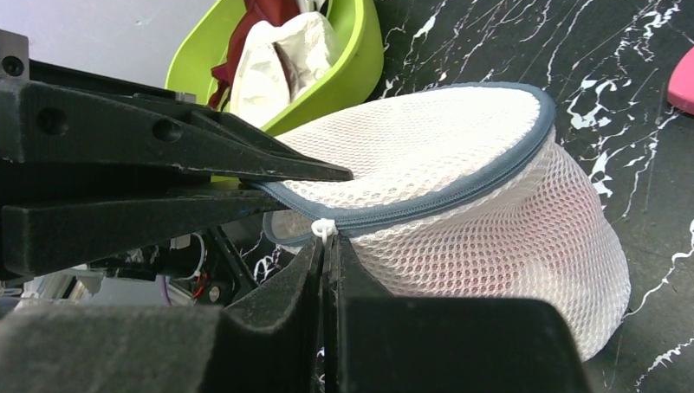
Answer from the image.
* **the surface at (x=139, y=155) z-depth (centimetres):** 12.7
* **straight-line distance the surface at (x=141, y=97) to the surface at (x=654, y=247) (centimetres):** 29.3
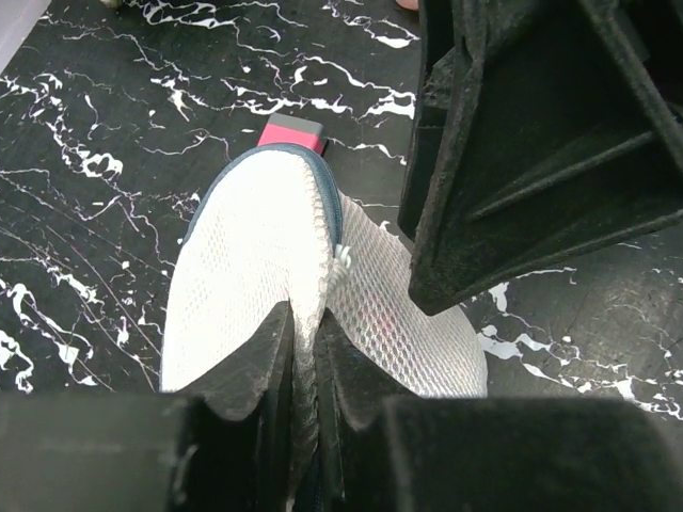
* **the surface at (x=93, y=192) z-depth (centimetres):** 37.5
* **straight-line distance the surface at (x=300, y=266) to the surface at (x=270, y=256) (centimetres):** 2.2
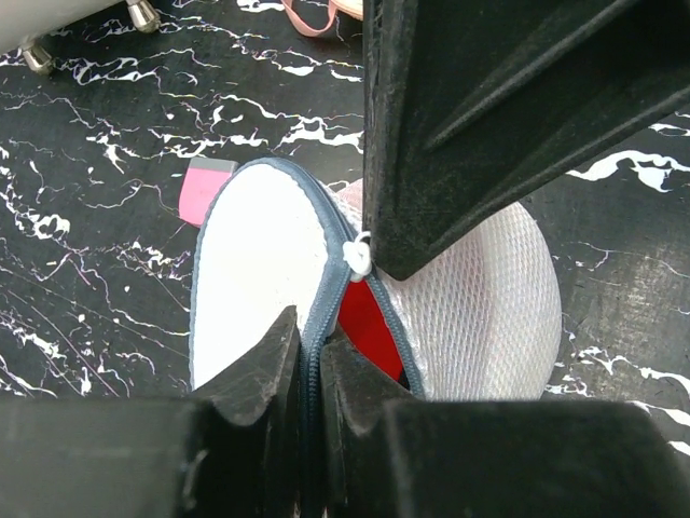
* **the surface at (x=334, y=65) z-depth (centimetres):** 36.9
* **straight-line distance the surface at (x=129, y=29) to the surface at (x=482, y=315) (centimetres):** 45.0
